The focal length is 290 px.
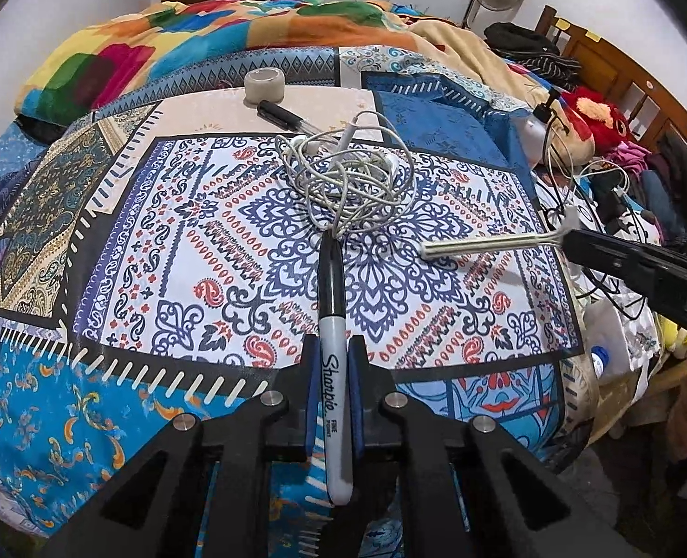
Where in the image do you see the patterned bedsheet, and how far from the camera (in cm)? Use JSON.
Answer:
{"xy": [150, 275], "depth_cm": 12.5}

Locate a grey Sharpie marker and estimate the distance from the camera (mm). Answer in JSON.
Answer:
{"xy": [333, 317], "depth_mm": 123}

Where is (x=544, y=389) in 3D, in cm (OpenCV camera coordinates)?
(12.0, 6.6, 12.9)

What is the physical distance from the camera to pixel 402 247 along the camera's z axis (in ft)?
0.517

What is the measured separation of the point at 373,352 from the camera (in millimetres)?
128

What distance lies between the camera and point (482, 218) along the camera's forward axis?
0.596 feet

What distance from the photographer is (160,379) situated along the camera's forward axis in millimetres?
105

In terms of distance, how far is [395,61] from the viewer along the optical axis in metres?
0.278

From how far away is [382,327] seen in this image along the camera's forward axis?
134 mm

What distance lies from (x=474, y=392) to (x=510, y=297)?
6.6 cm

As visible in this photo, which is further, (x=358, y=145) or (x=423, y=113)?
(x=423, y=113)

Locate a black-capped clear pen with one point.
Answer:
(289, 118)

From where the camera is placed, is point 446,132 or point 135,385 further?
point 446,132

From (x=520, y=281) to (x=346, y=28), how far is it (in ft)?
1.247

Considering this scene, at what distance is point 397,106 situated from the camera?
236 mm

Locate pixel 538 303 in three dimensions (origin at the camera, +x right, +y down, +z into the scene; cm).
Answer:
(12.9, 1.7, 15.6)

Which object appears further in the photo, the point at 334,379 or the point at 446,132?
the point at 446,132

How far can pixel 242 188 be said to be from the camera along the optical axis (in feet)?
0.527

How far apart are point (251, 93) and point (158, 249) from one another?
15.8cm

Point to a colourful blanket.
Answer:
(196,34)

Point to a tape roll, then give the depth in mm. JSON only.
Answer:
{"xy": [264, 85], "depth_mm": 193}

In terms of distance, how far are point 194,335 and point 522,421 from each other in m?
0.175
